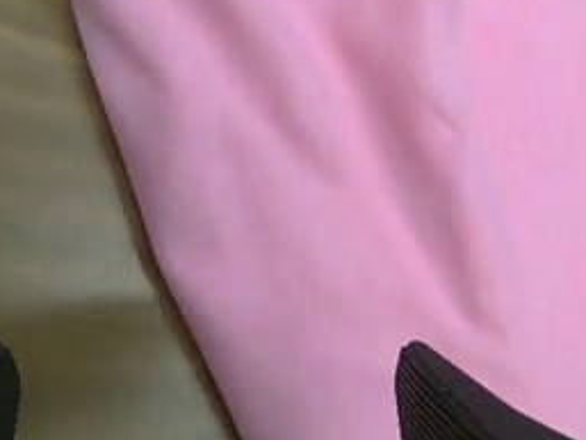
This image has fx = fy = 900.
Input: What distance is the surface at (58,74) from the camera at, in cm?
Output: 16.7
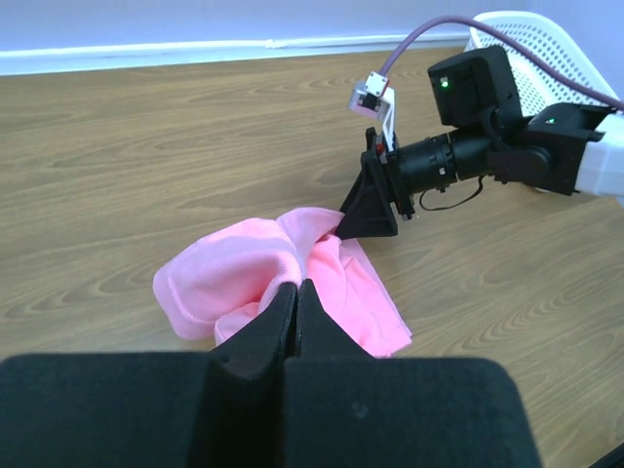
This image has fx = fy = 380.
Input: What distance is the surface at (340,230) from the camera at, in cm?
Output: 46.5
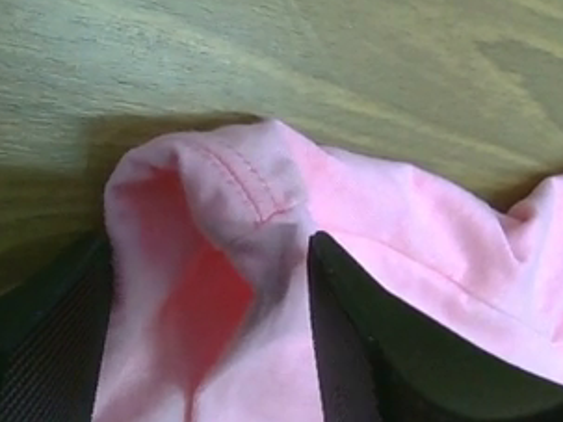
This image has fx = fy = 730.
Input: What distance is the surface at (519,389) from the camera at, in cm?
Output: 7.3
